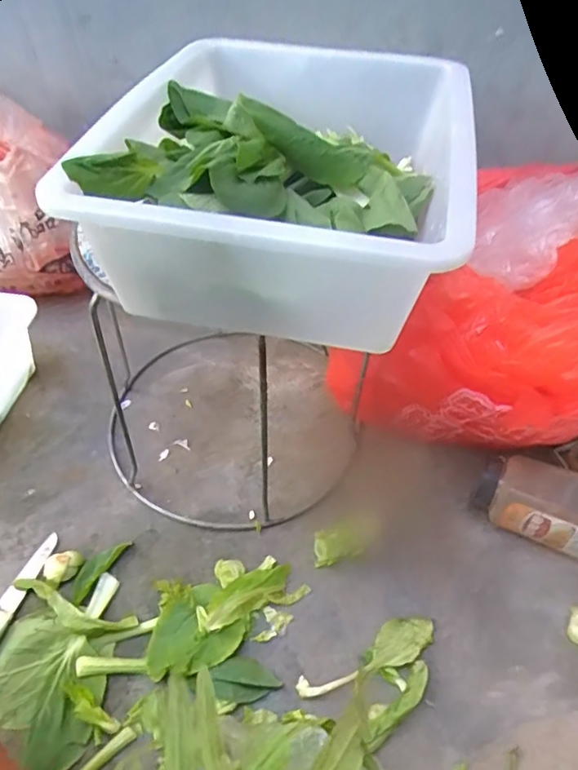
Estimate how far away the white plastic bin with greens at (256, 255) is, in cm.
52.0
